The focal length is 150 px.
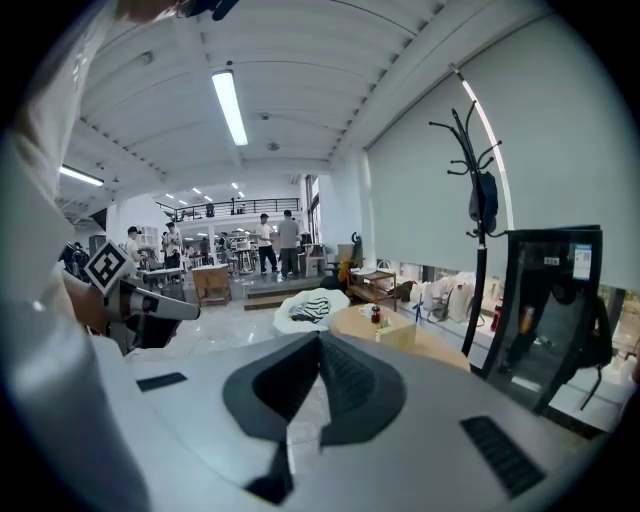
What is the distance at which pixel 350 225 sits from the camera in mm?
2624

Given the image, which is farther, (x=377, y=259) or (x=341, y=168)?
(x=341, y=168)

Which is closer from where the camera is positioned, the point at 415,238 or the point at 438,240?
the point at 438,240

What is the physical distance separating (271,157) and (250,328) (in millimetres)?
3238

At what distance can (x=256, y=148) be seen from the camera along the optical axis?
2.346m

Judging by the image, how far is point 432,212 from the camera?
4.117ft

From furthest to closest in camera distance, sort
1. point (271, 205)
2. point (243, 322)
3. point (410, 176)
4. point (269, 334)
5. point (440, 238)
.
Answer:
point (271, 205), point (243, 322), point (269, 334), point (410, 176), point (440, 238)

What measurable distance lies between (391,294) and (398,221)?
907 millimetres

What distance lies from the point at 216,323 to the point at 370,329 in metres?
2.235

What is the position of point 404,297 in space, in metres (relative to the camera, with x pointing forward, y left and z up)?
(1.466, -0.876, -0.426)

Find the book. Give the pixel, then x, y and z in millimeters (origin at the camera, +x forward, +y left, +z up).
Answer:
[400,336], at (642, -383, -388)

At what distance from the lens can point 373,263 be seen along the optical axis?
92.03 inches

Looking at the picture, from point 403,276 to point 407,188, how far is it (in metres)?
1.363

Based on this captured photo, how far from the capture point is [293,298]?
6.447 feet

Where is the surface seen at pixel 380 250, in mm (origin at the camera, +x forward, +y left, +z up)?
(2167, -868, 109)

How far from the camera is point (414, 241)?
152.8 centimetres

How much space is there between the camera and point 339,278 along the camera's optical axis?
214.6cm

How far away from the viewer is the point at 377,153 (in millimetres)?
1923
